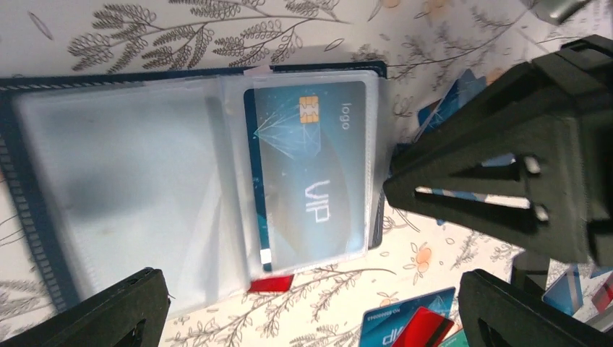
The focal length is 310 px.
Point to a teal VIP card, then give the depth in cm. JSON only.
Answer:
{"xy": [311, 170], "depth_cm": 14.0}

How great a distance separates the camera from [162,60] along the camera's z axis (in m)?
0.118

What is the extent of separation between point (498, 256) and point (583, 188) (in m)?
0.172

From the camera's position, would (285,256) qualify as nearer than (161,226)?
No

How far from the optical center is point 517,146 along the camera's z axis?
0.111 m

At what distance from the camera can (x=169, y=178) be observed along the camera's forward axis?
122 millimetres

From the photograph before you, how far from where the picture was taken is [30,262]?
12.1 centimetres

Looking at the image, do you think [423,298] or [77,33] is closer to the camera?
[77,33]

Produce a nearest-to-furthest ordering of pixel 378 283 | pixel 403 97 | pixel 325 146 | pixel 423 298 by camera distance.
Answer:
pixel 325 146
pixel 403 97
pixel 378 283
pixel 423 298

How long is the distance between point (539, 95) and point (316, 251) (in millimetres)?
112

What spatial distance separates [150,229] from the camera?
0.123 m

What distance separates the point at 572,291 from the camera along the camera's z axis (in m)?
0.332

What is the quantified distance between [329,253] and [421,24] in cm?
12.5

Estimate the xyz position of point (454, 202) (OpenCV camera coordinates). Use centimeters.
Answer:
(6.8, 1.4, 14.6)

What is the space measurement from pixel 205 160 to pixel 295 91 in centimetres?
4.6

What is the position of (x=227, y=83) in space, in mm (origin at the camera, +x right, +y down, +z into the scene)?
(-31, -34, 120)

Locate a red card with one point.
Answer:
[271, 283]

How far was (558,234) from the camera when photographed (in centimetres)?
11.9

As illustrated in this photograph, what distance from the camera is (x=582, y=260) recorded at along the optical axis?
0.118m
